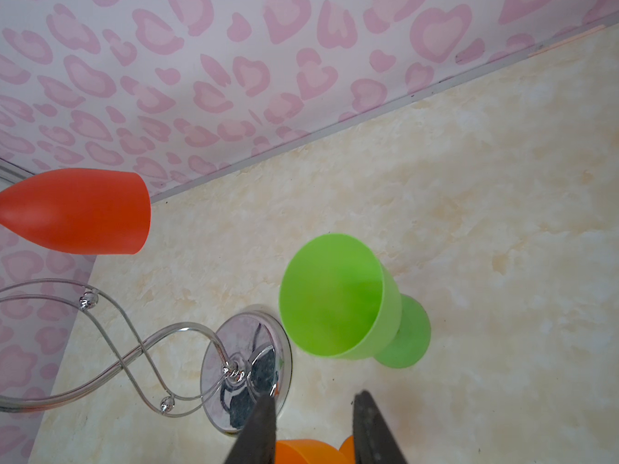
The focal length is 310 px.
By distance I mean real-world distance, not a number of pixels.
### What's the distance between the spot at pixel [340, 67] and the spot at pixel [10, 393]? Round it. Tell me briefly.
Around 91 centimetres, point to point.

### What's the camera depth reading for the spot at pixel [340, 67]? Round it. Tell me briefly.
The depth is 45 centimetres.

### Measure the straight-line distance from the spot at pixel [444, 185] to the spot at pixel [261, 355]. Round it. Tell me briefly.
I'd say 31 centimetres.

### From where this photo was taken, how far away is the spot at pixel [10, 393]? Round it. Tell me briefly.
Depth: 67 centimetres.

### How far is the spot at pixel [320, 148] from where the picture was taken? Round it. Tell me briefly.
52 centimetres, roughly.

